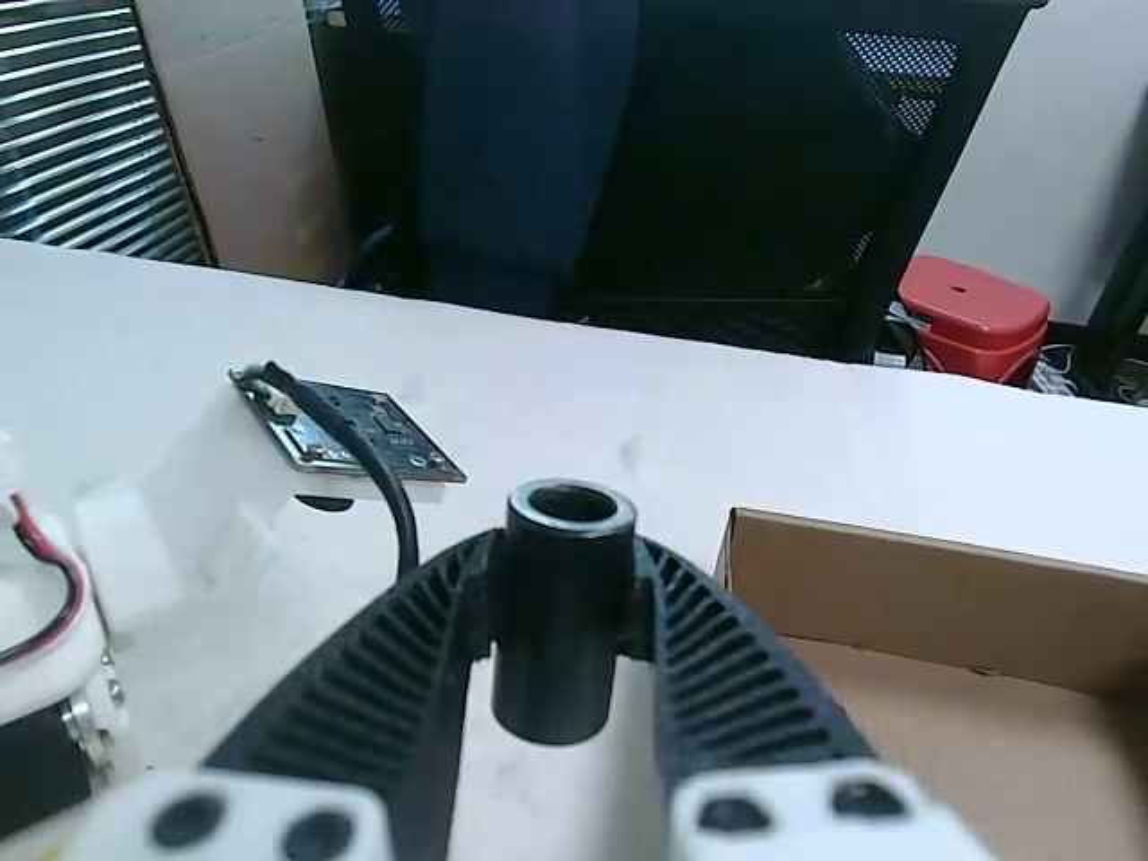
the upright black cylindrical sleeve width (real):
2.3 centimeters.
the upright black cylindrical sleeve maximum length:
4.4 centimeters.
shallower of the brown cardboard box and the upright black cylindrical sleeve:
The upright black cylindrical sleeve.
